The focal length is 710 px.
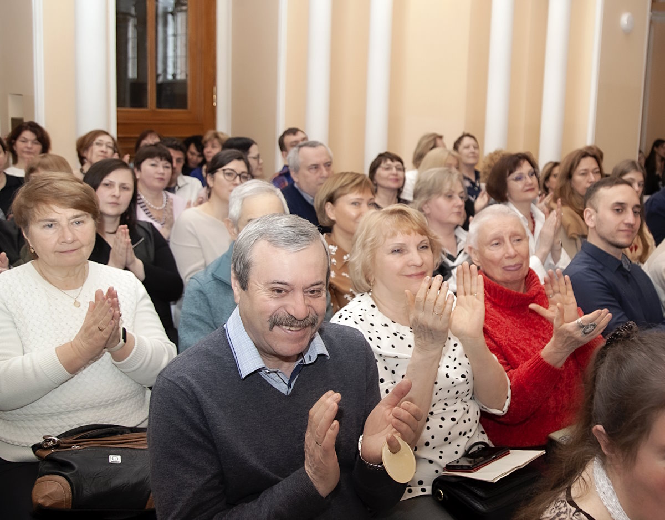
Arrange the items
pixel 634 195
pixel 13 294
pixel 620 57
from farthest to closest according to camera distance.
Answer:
1. pixel 620 57
2. pixel 634 195
3. pixel 13 294

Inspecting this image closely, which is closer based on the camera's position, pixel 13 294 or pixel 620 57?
pixel 13 294

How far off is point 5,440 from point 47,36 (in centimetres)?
396

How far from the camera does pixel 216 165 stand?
4156 mm

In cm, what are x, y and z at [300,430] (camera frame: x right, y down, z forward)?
(-8, 41, 171)

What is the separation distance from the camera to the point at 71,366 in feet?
7.23

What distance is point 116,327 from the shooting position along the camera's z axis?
2246 mm

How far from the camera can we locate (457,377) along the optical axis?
2303 mm

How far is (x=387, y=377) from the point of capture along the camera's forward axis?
227cm

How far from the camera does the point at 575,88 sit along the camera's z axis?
826cm

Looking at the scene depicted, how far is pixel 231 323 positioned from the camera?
178 cm

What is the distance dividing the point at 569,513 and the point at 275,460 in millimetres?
669

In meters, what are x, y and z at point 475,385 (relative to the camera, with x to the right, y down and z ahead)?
(0.47, 0.41, 2.35)

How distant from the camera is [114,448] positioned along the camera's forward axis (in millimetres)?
2070

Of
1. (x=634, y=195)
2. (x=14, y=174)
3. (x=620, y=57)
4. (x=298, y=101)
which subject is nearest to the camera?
(x=634, y=195)

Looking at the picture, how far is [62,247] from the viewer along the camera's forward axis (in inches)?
94.1

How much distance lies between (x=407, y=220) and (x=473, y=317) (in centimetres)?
45

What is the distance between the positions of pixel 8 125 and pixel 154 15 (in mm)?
1802

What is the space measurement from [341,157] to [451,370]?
16.7 ft

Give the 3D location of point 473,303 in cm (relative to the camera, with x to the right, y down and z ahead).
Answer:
(46, 14, 234)

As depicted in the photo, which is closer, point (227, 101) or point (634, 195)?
point (634, 195)

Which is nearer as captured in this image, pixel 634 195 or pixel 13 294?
pixel 13 294

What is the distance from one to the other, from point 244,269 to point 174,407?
1.19ft
